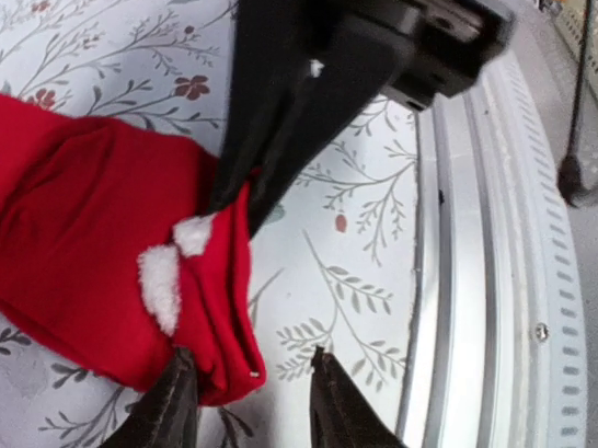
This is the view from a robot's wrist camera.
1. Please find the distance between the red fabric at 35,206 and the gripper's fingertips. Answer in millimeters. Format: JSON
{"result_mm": 93}
